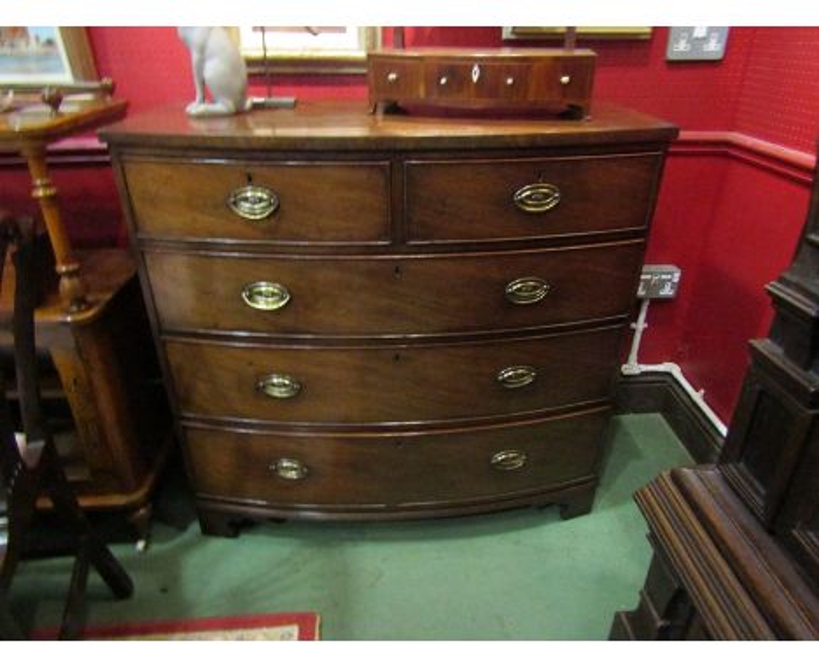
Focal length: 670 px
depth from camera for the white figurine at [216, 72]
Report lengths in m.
1.32 meters

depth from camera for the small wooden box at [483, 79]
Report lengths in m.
1.28 meters

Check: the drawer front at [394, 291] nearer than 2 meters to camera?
yep

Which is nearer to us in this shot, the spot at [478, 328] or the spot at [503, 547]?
the spot at [478, 328]

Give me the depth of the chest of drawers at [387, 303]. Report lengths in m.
1.35 meters

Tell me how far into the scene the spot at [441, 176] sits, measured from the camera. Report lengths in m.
1.24 meters

